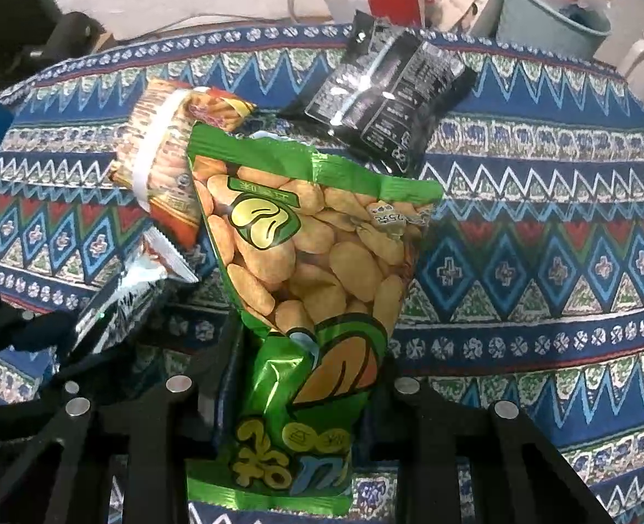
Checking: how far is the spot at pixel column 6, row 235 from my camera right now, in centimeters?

Approximately 18.6 cm

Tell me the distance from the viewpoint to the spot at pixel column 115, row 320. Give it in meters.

Approximately 0.151 m

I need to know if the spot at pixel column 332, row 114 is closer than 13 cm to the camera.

No

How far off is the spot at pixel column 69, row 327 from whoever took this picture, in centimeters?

Approximately 14.6 cm

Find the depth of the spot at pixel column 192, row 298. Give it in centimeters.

Approximately 18.3 cm

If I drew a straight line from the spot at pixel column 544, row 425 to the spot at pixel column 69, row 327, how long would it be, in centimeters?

Approximately 26.6 cm

